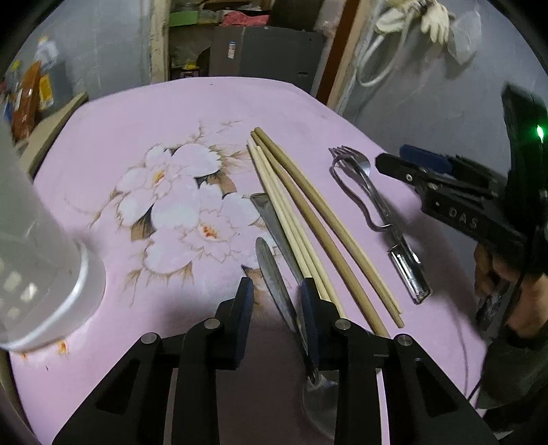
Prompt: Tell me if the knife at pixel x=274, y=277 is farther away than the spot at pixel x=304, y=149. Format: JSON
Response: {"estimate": false}

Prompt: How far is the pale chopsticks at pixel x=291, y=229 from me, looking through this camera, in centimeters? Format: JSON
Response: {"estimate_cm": 15.4}

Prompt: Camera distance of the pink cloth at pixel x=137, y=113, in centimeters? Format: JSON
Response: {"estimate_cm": 21.3}

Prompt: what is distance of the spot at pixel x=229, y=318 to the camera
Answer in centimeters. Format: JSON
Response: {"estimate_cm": 8.0}

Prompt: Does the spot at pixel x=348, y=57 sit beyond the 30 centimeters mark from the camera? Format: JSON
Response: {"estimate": true}

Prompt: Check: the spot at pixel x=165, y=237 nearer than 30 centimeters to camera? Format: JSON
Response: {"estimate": true}

